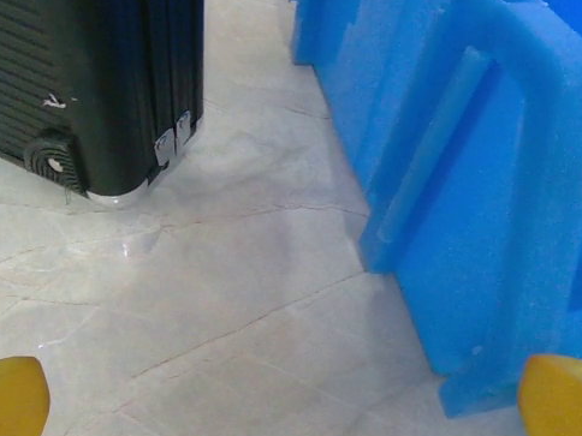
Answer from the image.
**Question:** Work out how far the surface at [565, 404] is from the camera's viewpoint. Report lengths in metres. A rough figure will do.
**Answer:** 0.08 m

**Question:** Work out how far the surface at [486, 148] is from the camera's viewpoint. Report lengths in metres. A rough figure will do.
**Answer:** 0.11 m

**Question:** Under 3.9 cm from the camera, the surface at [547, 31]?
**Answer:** No

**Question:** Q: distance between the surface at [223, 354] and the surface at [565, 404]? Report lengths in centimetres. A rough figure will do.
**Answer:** 10 cm

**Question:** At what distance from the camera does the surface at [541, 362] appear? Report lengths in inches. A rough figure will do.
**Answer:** 3 in

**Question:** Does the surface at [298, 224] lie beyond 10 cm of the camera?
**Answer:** Yes

